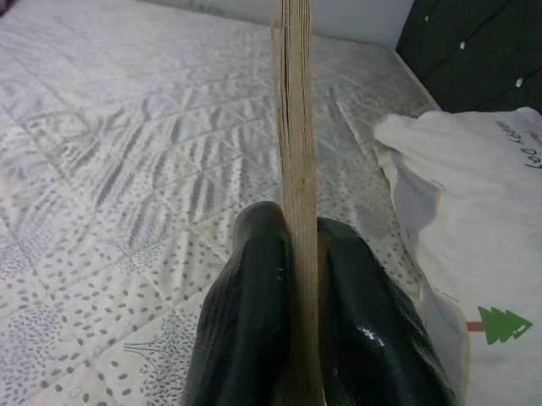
From where the picture was taken, the spot at pixel (172, 113) is about seven hundred fifty-four millimetres away.
The camera depth at the spot at pixel (489, 21) is eight hundred seventy-six millimetres.
In this image, the depth of the spot at pixel (214, 204) is roughly five hundred seventy-nine millimetres.
As far as I can tell, the spot at pixel (434, 156) is five hundred ninety-three millimetres from the camera.
The direct distance between the spot at pixel (214, 204) and the spot at pixel (185, 168) works out to one hundred three millimetres.
The camera depth at the spot at pixel (185, 168) is six hundred twenty-nine millimetres.
Comparing the spot at pixel (83, 276) with the spot at pixel (96, 355), the object at greater depth is the spot at pixel (83, 276).
distance from the spot at pixel (489, 21) to the spot at pixel (172, 113) is roughly eight hundred thirty-one millimetres
